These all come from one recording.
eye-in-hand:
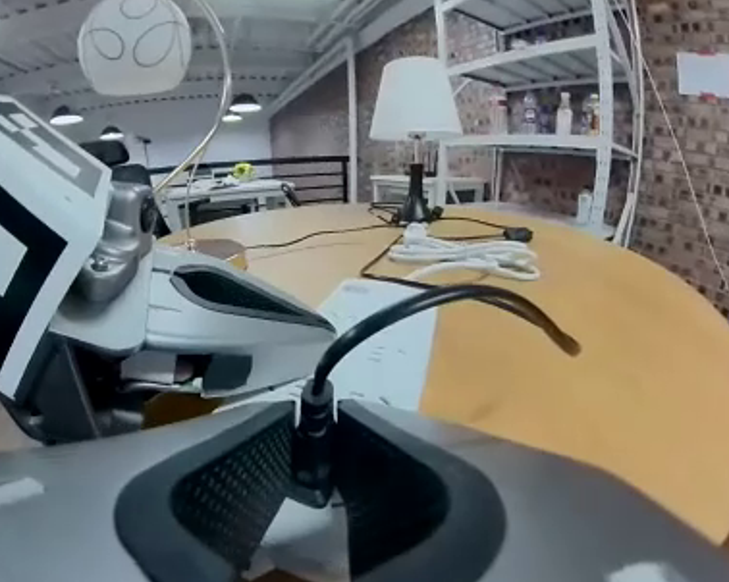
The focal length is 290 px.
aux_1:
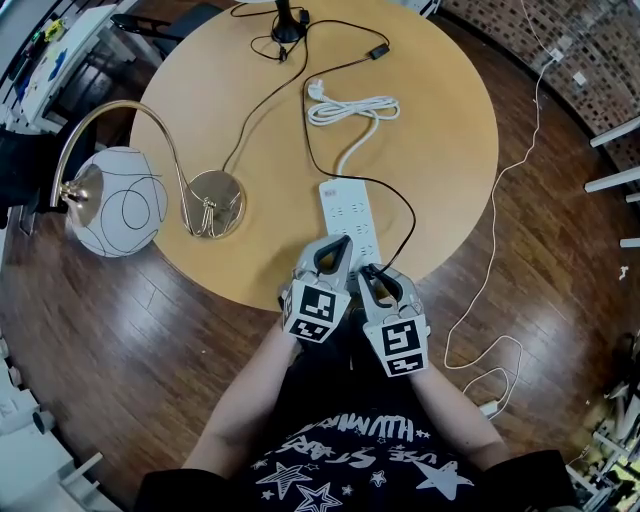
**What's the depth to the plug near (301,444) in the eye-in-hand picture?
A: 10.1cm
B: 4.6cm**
A

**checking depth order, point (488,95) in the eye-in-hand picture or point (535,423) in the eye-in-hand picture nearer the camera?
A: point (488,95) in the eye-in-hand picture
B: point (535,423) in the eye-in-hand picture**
B

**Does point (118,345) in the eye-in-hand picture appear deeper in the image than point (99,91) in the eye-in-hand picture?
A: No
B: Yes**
A

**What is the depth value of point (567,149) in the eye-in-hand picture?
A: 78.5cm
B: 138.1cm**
B

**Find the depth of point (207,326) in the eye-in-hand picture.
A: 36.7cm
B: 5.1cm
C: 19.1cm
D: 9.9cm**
D

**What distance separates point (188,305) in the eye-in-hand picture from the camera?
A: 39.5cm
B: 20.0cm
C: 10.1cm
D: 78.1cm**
C

